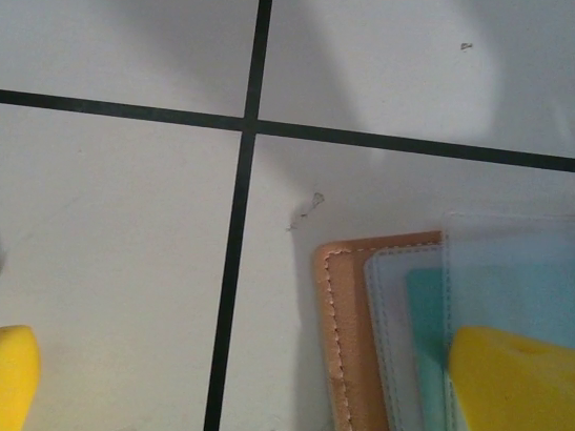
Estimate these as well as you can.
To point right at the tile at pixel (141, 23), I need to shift 3 cm left and 6 cm up.
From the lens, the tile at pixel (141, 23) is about 12 cm away.
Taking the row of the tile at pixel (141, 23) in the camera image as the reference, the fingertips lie below it.
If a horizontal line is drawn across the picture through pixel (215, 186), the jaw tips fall below it.
